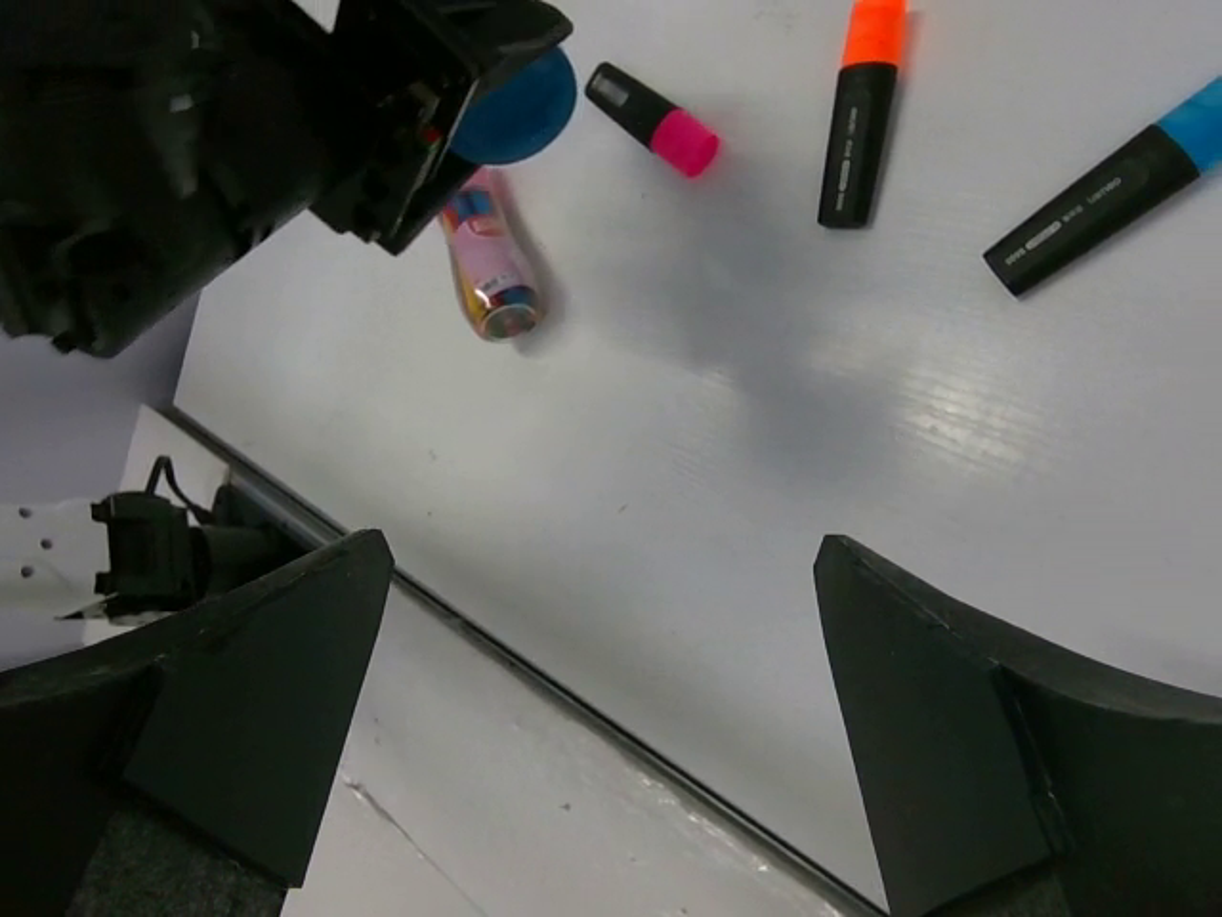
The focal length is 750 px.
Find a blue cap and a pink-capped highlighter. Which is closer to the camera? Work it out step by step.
Blue cap: at (1194, 125), depth ~ 26.9 cm
Pink-capped highlighter: at (680, 142), depth ~ 39.9 cm
Compare the depths: 26.9 < 39.9
Answer: blue cap
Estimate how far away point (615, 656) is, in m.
0.414
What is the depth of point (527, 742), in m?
0.440
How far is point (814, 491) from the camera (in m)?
0.356
